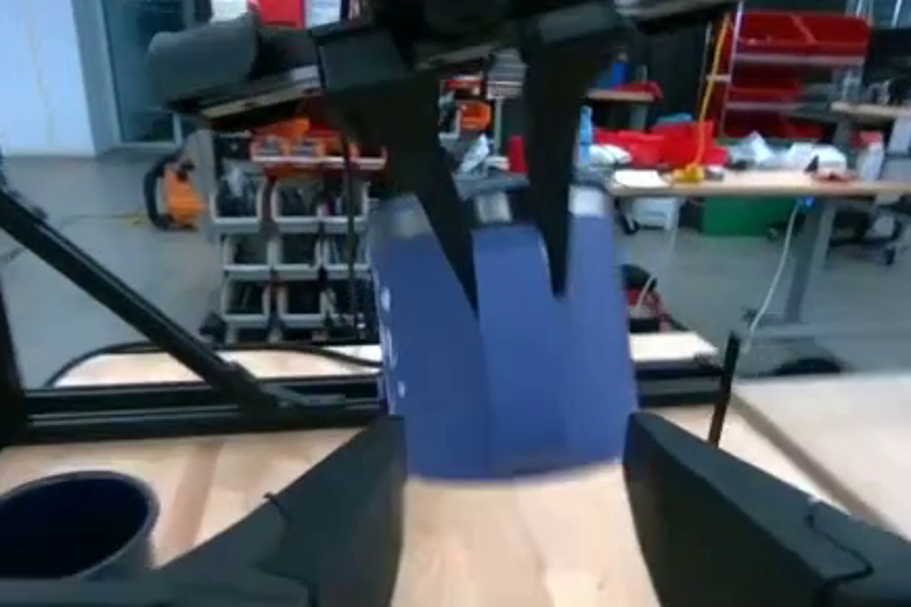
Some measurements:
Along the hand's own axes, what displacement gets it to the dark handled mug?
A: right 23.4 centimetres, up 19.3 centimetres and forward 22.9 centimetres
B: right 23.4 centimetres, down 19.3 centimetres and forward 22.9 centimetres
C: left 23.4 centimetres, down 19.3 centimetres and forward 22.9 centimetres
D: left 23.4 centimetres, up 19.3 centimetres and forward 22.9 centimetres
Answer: C
